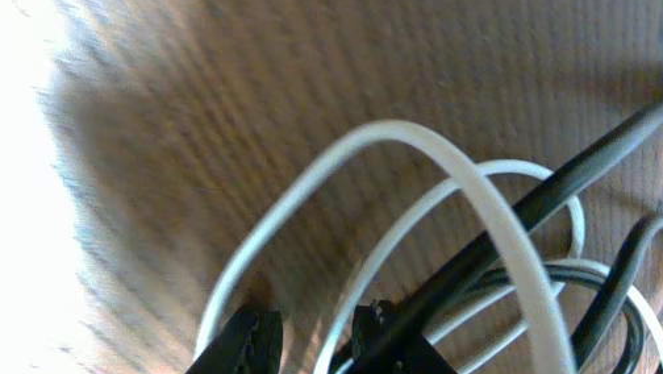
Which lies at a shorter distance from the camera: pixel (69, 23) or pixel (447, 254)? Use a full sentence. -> Between pixel (69, 23) and pixel (447, 254), the one closer to the camera is pixel (69, 23).
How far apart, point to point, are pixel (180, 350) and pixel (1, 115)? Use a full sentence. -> The real-world distance between pixel (180, 350) and pixel (1, 115) is approximately 60mm.
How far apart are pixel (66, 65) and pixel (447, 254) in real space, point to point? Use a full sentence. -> Between pixel (66, 65) and pixel (447, 254), the distance is 94mm.
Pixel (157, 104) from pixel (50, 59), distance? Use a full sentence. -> distance from pixel (157, 104) to pixel (50, 59) is roughly 16mm
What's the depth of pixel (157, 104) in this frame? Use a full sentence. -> Measured from the camera, pixel (157, 104) is 69mm away.
